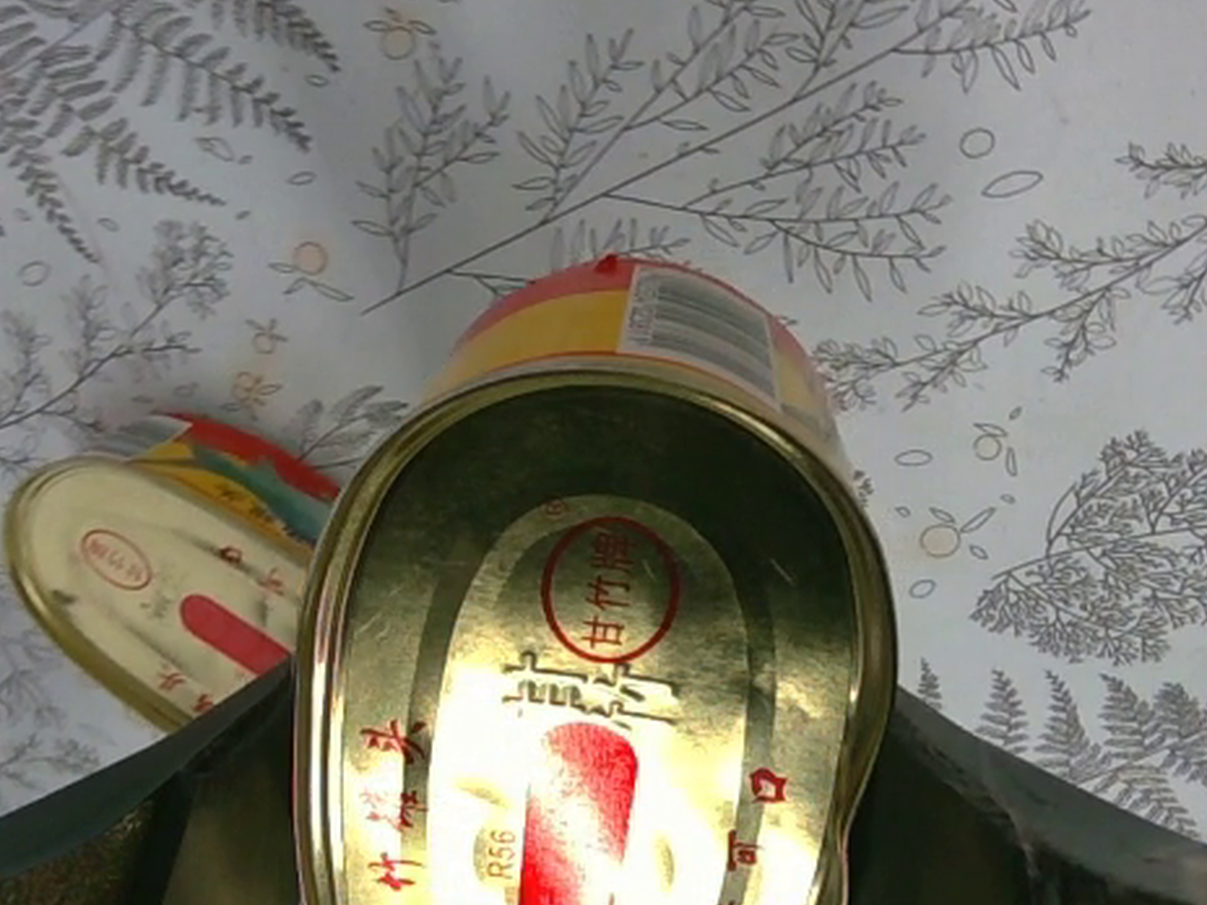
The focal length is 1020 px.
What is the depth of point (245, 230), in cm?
25.4
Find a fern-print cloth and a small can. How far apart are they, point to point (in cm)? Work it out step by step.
Fern-print cloth: at (79, 172), depth ≈ 25.7 cm
Small can: at (159, 550), depth ≈ 25.4 cm
Difference across the image ≈ 9.9 cm
Depth difference = 25.7 − 25.4 = 0.3 cm
Straight-line distance = √(difference across the image² + depth difference²) = √(9.9² + 0.3²) = 9.9 cm
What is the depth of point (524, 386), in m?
0.104
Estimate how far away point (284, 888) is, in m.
0.125
